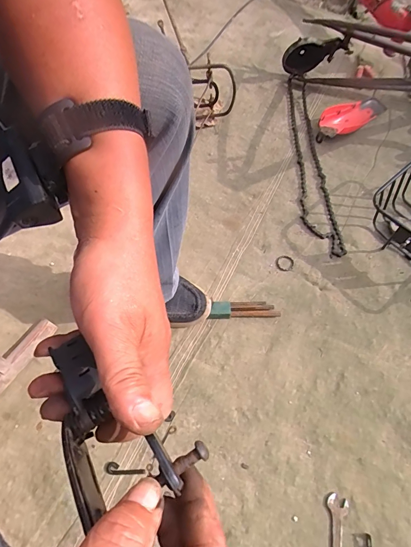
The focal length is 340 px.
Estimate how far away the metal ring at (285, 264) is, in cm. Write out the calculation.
Opposite edges: (275, 263), (294, 263)
Physical span: about 4.1 cm
Apparent span = 294 - 275 = 19 px
Depth = focal length * physical span / apparent span = 340 * 4.1 / 19 = 73.4 cm
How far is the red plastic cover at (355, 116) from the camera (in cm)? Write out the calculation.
Opposite edges: (318, 123), (384, 111)
Physical span: about 16.7 cm
Apparent span = sqrt((384 - 318)^2 + (123 - 111)^2) = 67 px
Depth = focal length * physical span / apparent span = 340 * 16.7 / 67 = 84.7 cm
